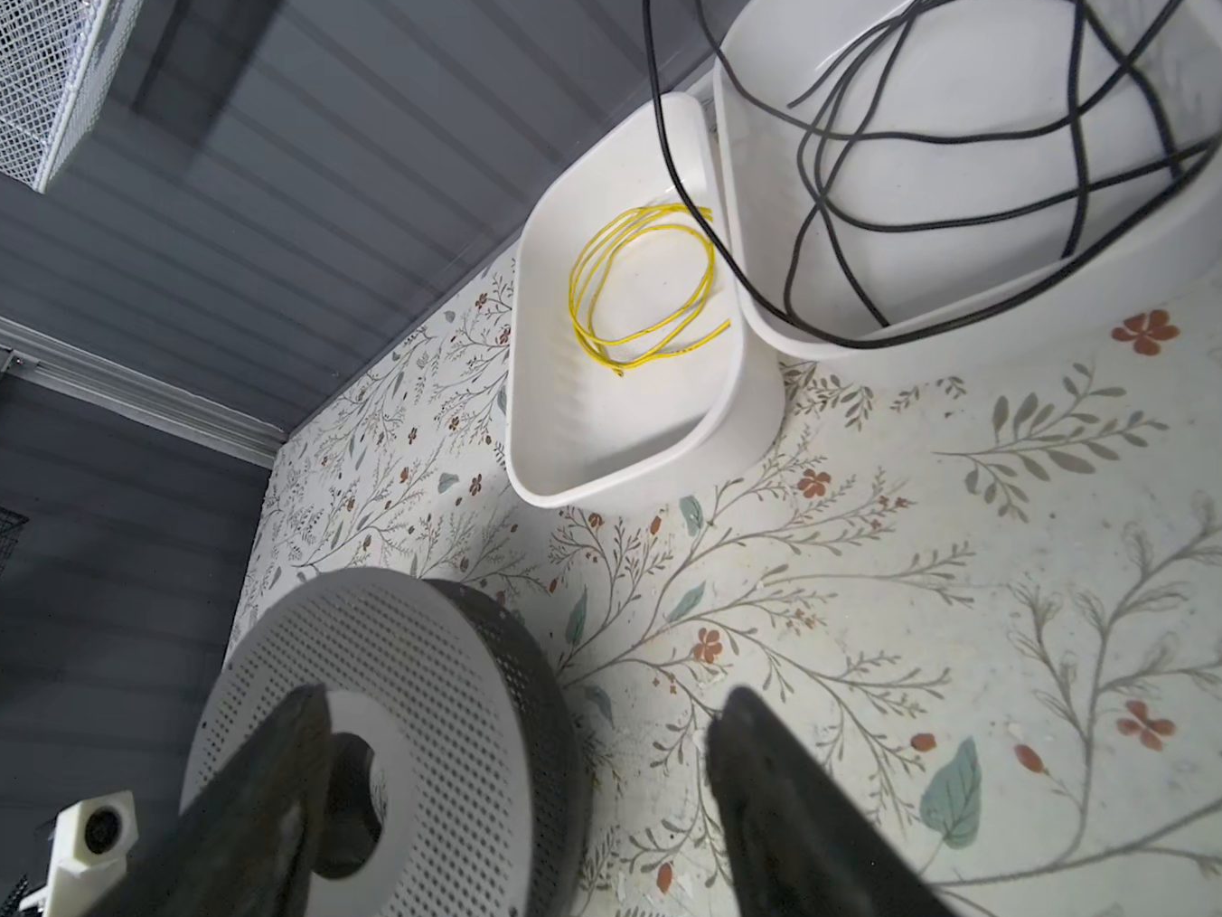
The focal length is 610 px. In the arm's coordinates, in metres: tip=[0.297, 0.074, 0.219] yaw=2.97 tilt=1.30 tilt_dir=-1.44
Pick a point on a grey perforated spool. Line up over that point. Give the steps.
Grey perforated spool: pixel (437, 675)
Going straight down, the gripper lands at: (969, 823)
Offset right in the picture: about -0.161 m
Offset up in the picture: about 0.057 m
Picture right, in the arm's axes = (cos(yaw), sin(yaw)) = (cos(2.97), sin(2.97)) = (-0.985, 0.171)
Picture up, in the arm's axes = (-sin(yaw), cos(yaw)) = (-0.171, -0.985)
Move = offset right * picture right + offset up * picture up = -0.161 * (-0.985, 0.171) + 0.057 * (-0.171, -0.985) = (0.149, -0.084) m
New position = tip + move = (0.297, 0.074) + (0.149, -0.084) = (0.446, -0.010) m
Distance to move = sqrt(0.149^2 + (-0.084)^2) = 0.171 m
Lined up before the move (within 0.02 m)? 0.171 >= 0.02, so no
